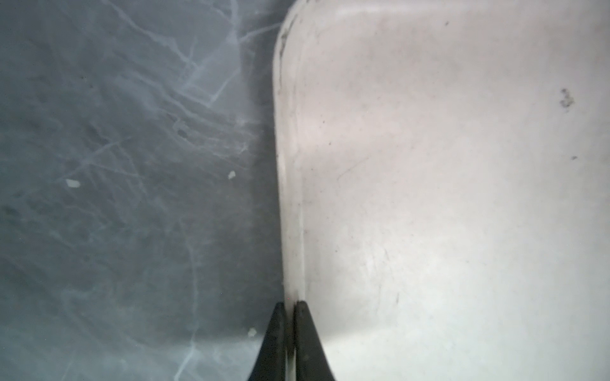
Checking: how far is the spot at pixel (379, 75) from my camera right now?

about 88 mm

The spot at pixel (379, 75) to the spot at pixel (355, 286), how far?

about 88 mm

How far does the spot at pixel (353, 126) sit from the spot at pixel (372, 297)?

about 75 mm

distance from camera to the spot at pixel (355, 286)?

about 101 mm

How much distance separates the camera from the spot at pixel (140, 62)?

about 89 mm

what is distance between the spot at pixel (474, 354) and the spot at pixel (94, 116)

about 203 mm

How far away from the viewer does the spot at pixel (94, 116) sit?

about 91 mm

